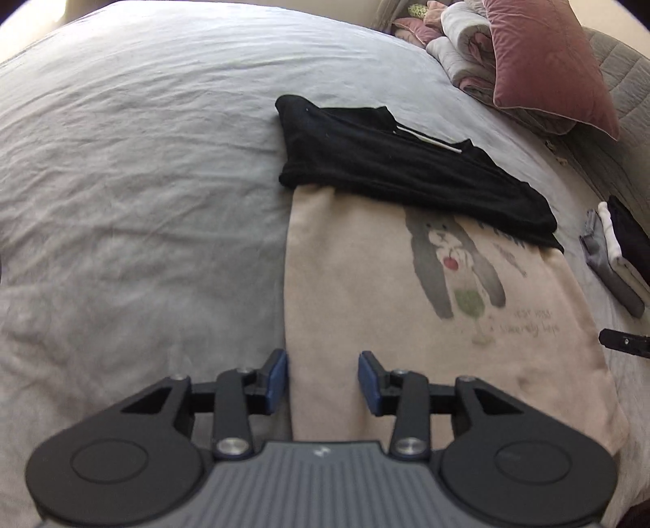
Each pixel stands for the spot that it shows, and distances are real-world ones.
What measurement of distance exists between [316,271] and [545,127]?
1.049m

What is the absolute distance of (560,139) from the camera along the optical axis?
0.725m

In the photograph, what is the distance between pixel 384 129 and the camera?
1.083ft

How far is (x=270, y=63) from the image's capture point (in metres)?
0.396

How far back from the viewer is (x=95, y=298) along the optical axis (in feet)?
0.467

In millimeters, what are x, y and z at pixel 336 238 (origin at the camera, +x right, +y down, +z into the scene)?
(11, -34, 214)

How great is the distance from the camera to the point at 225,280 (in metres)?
0.175

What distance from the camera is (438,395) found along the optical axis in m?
0.096

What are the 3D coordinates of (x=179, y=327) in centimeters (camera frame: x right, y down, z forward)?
(-7.7, 2.2, 15.2)

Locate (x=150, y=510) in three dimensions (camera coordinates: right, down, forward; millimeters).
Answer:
(-32, 42, 38)

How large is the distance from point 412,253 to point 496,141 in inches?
18.62

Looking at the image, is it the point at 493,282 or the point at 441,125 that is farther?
the point at 441,125

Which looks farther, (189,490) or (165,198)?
(165,198)

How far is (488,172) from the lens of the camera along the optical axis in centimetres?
35.2

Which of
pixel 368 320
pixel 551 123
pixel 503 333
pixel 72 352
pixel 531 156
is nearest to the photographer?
pixel 72 352

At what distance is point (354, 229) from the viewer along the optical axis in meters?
0.224

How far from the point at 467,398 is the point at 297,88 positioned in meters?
0.421

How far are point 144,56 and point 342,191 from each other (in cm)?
46.2

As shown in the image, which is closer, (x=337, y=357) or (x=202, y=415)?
(x=202, y=415)

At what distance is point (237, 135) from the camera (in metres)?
0.257

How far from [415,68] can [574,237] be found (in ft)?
2.038

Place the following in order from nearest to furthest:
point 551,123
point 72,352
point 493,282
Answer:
point 72,352 → point 493,282 → point 551,123

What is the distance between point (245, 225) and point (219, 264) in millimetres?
37
